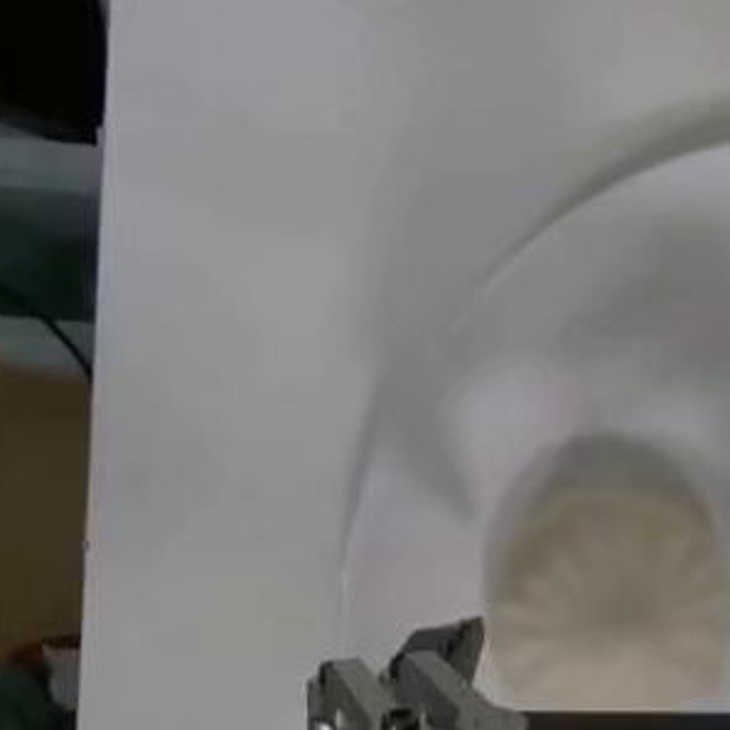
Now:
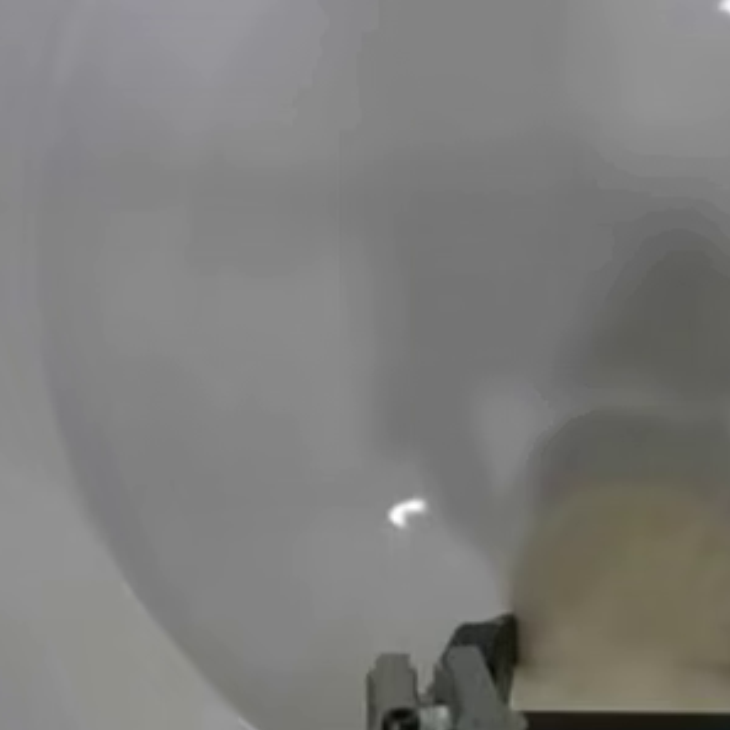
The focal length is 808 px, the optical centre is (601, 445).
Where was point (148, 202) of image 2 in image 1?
[430, 573]
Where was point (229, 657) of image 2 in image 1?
out of view
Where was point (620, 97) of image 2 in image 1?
out of view
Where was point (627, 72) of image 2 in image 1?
out of view
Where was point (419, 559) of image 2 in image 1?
out of view
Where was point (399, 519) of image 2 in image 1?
out of view
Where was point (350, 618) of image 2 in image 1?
out of view
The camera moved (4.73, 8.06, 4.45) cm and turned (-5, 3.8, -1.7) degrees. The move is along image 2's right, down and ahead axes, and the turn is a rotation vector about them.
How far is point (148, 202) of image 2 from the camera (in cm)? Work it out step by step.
Match in image 1: (430, 573)
Lens distortion: small
Without the rotation = (430, 573) rotated by (5, -3.8, 1.7) degrees = (372, 497)
Disparity in y = 497 - 202 = 295 px
Pixels from centre = 497 - 445 = 52 px
Depth = (focal length * move down - pixels from centre * move ahead) / disparity = (808 * 8.06 - 52 * 4.45) / 295 = (6512.48 - 231.4) / 295 = 6281.08 / 295 = 21.3 cm
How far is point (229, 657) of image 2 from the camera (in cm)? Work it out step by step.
Match in image 1: out of view, so can't triangulate
Depth by eye ≈ 22.8 cm
